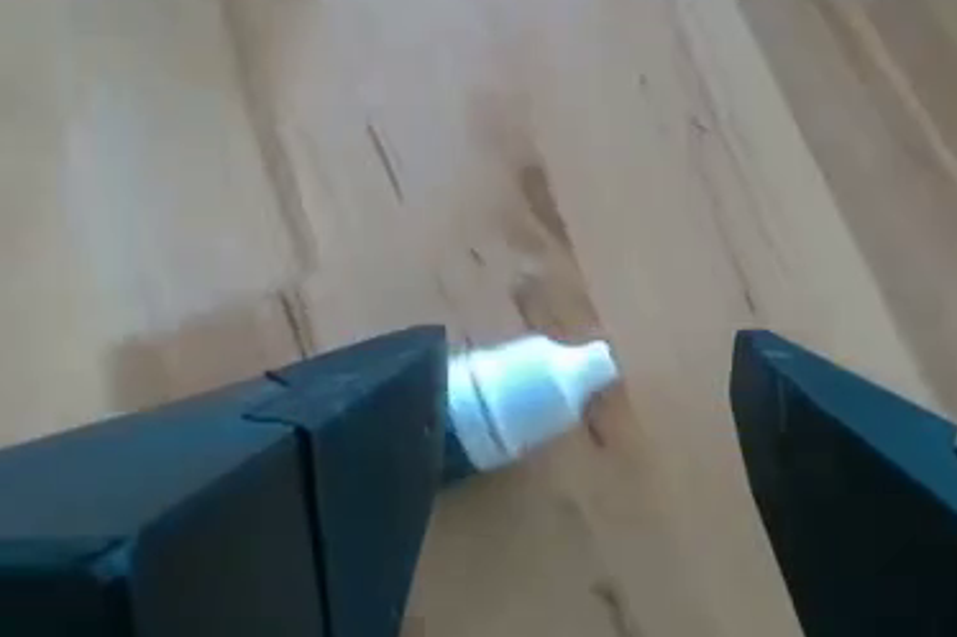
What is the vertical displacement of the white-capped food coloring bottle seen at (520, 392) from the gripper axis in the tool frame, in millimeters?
15 millimetres down
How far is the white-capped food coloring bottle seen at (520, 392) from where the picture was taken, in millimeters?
About 129 millimetres
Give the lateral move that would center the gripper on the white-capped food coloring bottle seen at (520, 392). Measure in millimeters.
11 millimetres left
